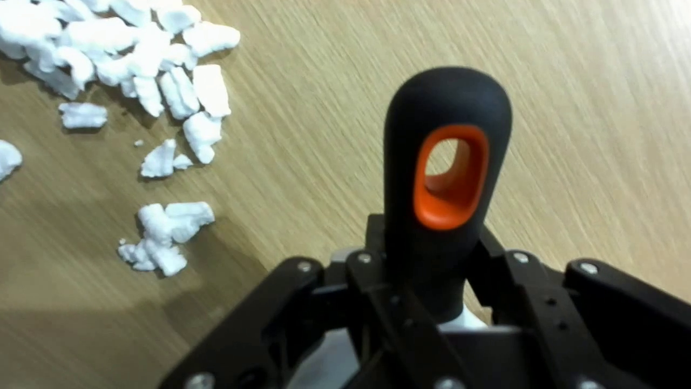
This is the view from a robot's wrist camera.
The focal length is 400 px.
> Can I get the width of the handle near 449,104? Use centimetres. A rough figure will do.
~3 centimetres
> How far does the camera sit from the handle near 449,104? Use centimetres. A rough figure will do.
~10 centimetres
